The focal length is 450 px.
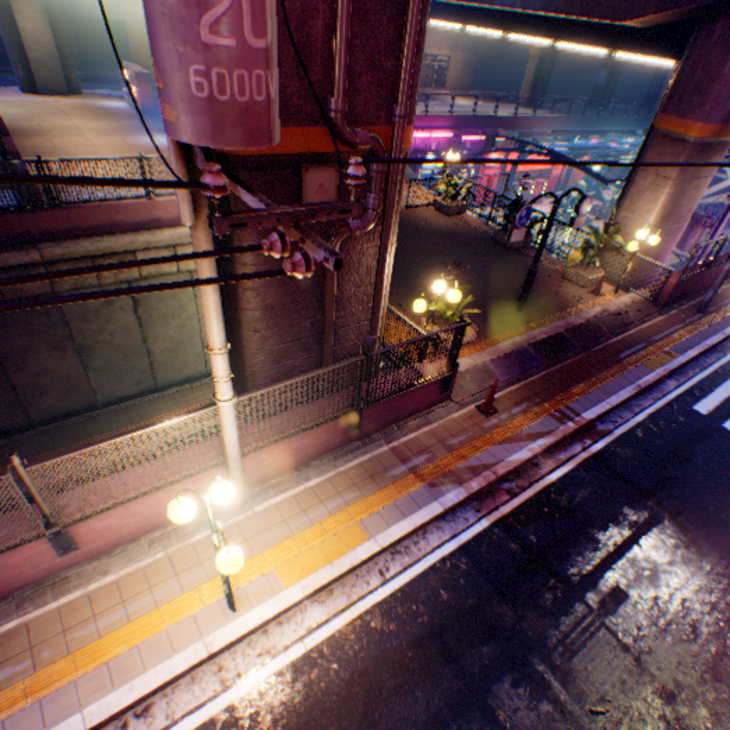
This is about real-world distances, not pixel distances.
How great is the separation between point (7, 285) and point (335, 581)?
5818 millimetres

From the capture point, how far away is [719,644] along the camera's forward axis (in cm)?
626

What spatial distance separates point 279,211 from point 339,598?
5.66 metres

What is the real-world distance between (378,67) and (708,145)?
12.9 metres

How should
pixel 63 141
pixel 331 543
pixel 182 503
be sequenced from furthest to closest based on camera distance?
pixel 63 141 → pixel 331 543 → pixel 182 503

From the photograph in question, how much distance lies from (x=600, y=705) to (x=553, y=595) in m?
1.50

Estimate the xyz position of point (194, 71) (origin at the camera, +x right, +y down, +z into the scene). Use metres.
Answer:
(-1.03, -1.78, 2.93)

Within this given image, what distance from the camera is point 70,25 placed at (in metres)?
36.3

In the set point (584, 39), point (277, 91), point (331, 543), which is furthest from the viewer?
point (584, 39)

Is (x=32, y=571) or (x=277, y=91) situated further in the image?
(x=32, y=571)

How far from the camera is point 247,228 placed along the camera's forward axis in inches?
110

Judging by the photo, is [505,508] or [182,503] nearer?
[182,503]

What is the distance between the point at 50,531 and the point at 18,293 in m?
10.8

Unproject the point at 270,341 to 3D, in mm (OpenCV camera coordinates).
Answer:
(-1668, -388, 8106)

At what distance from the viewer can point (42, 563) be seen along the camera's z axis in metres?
5.96

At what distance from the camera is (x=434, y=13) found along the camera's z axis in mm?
20651

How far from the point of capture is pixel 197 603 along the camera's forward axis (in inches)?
237

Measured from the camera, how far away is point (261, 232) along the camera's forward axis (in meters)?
6.92

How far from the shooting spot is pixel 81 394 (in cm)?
1633

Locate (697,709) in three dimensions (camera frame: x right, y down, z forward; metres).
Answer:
(4.54, 4.71, 5.54)

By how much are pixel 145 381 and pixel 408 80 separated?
14.9 m

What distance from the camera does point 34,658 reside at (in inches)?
212

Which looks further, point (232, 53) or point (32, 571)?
point (32, 571)
